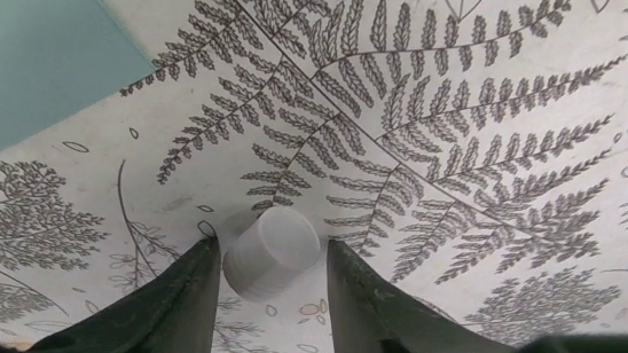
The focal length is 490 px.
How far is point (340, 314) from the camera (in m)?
0.119
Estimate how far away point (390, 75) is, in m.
0.108
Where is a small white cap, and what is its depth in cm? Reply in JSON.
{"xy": [275, 250], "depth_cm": 13.9}
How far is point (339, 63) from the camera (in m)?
0.105
